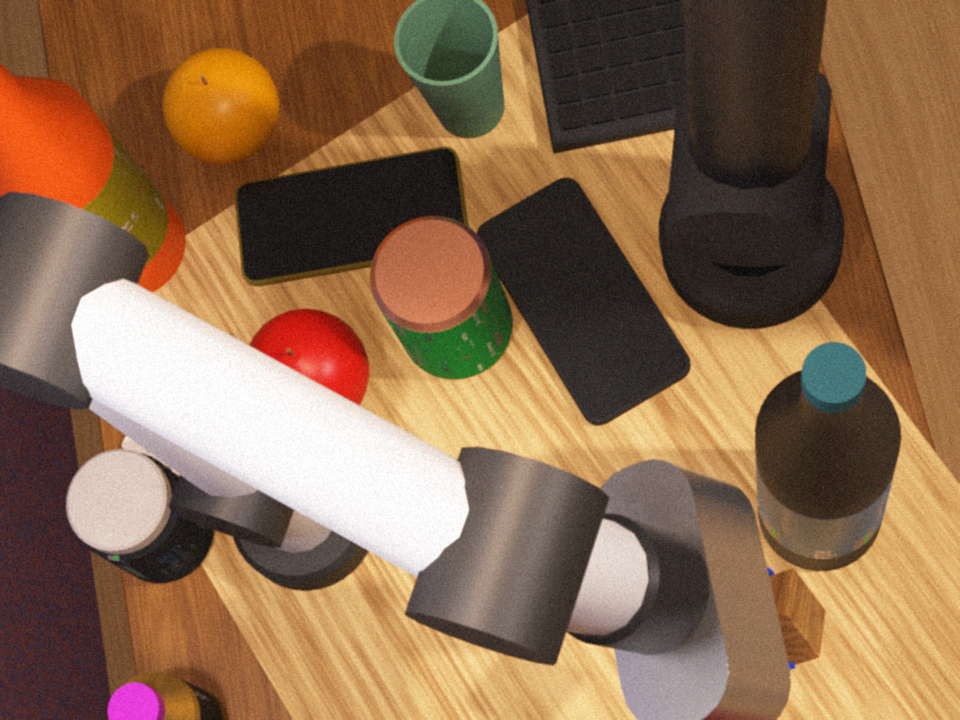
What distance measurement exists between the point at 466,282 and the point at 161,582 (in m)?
0.282

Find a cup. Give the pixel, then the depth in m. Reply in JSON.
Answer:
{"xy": [453, 54], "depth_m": 1.271}

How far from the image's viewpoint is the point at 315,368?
1183 mm

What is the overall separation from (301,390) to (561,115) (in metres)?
0.519

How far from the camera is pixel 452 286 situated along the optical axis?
1.145 m

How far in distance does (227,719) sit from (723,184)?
0.454 meters

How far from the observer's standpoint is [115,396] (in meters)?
0.801

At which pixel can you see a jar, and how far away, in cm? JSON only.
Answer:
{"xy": [135, 517], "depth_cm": 114.0}

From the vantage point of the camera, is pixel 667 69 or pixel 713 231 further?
pixel 667 69

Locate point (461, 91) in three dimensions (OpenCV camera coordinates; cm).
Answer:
(-1.2, -16.8, 120.3)

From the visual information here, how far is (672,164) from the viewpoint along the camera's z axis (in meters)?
1.109

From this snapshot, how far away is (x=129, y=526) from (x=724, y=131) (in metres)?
0.425

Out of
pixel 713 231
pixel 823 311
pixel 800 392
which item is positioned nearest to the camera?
pixel 800 392

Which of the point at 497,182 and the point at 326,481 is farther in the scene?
the point at 497,182

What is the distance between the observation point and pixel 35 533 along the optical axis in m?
1.770

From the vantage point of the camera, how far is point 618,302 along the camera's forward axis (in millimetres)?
1234

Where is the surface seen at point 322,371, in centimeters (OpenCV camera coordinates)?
(-9.7, 0.7, 118.4)

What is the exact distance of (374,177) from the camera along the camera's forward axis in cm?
128.4

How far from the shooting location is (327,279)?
1.277m
